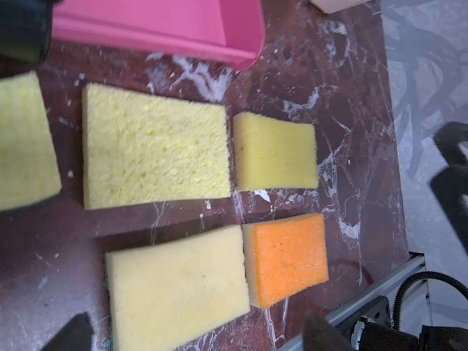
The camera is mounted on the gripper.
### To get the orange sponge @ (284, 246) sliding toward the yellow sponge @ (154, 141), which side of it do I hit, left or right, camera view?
right

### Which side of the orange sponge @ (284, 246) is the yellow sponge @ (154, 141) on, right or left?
left

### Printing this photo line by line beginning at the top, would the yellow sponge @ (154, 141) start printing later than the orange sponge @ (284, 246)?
no

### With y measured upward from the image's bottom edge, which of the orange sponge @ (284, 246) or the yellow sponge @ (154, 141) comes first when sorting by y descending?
the yellow sponge

